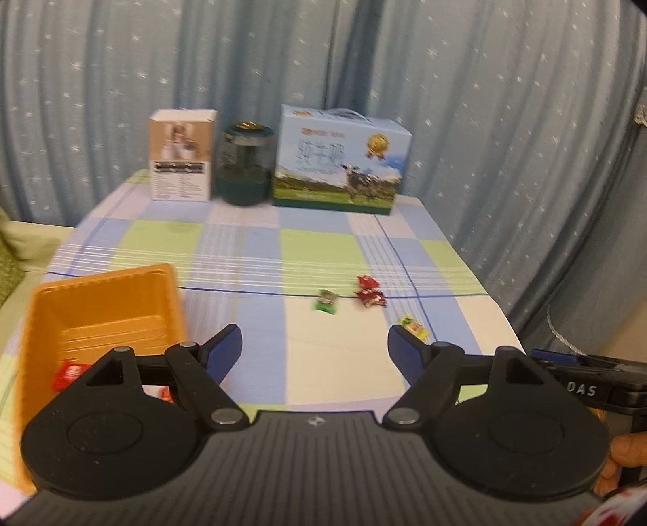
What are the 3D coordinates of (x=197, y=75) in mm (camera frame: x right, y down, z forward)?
(-305, -467, 635)

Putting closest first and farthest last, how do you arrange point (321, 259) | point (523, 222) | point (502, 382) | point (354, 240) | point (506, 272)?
point (502, 382)
point (321, 259)
point (354, 240)
point (523, 222)
point (506, 272)

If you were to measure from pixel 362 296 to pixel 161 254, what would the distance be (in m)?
0.34

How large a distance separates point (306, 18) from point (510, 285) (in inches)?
49.45

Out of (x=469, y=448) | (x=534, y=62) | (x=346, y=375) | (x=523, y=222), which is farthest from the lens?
(x=523, y=222)

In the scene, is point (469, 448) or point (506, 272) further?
point (506, 272)

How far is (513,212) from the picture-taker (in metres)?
1.00

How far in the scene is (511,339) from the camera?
1.403 ft

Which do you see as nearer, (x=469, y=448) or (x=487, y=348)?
(x=469, y=448)

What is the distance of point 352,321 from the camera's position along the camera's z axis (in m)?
0.42

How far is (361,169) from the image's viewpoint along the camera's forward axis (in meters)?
0.62

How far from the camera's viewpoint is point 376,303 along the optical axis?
455mm

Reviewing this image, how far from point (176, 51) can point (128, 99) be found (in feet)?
0.64

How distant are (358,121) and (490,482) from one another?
2.084ft

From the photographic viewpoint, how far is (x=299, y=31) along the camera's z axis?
550mm

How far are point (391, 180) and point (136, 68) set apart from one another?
0.73 meters

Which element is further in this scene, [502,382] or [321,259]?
[321,259]

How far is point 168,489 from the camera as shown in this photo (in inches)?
1.40

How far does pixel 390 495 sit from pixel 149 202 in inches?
27.00

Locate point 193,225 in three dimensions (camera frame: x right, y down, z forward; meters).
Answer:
(-0.235, -0.059, 0.546)

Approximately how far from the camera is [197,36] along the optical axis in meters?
0.57

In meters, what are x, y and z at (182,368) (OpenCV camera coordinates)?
(-0.040, 0.034, 0.079)

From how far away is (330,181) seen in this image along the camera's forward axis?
0.63 m
